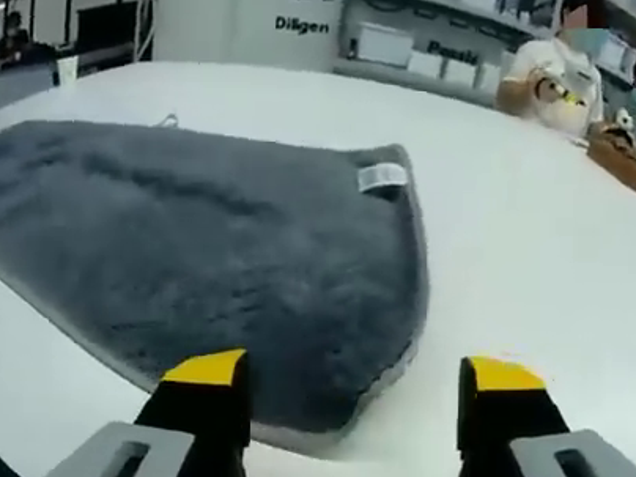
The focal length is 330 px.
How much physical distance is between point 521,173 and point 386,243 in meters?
0.381

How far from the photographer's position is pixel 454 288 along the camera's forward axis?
0.799 ft

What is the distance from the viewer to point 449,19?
2.123 meters

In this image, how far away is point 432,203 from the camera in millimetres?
352

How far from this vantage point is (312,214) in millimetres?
293

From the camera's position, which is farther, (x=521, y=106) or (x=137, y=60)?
(x=137, y=60)

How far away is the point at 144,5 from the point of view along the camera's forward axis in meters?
1.998

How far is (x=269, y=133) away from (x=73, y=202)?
0.301 metres

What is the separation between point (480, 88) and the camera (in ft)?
6.830

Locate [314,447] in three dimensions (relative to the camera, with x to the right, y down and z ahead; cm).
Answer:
(-0.4, 10.2, 13.9)

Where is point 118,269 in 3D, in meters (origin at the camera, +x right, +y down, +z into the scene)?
(-0.144, 0.026, 0.209)

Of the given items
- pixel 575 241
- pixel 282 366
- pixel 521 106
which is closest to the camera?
pixel 282 366

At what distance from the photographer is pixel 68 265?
0.660 feet

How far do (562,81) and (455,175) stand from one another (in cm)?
104.5

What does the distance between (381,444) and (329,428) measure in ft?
0.092

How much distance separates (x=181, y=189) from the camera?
0.993 ft

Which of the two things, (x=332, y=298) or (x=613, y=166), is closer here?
(x=332, y=298)

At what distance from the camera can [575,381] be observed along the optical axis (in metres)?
0.166

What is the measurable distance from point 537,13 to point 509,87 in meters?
1.881

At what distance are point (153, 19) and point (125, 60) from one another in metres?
0.430

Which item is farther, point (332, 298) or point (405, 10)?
point (405, 10)

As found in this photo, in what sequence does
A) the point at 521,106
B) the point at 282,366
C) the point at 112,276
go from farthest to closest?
the point at 521,106 → the point at 112,276 → the point at 282,366

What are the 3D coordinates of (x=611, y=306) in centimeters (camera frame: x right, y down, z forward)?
(28.3, 7.6, 22.7)
